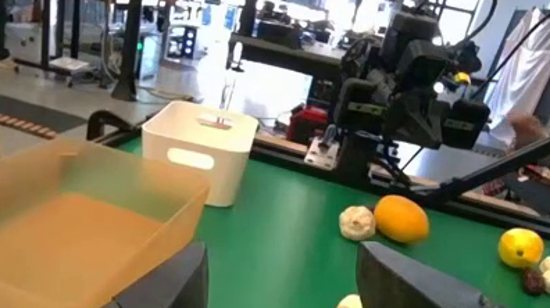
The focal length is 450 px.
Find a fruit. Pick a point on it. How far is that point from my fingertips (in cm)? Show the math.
Where the fingertips would meet: pixel (282, 271), depth ~ 11.0 cm
Fruit: pixel (402, 221), depth ~ 57.7 cm
Ahead = object depth - fingertip depth = 57.7 - 11.0 = 46.7 cm
Right of the fingertips ~ 19.7 cm
Down from the fingertips ~ 1.7 cm
Distance = sqrt(ahead**2 + right**2 + down**2) = sqrt(46.7**2 + 19.7**2 + 1.7**2) = 50.7 cm
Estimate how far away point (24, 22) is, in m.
4.71
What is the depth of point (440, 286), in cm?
7.9
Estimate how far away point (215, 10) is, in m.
4.56
